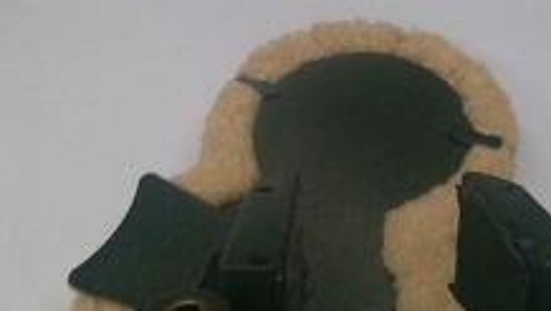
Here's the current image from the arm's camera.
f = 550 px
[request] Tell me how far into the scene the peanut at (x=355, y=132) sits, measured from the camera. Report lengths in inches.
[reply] 9.1 inches
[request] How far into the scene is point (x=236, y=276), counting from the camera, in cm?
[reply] 7.4 centimeters
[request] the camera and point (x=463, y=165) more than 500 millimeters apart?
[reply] No
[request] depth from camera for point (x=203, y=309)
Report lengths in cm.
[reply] 7.1 centimeters
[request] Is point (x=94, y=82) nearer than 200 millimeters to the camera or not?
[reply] No
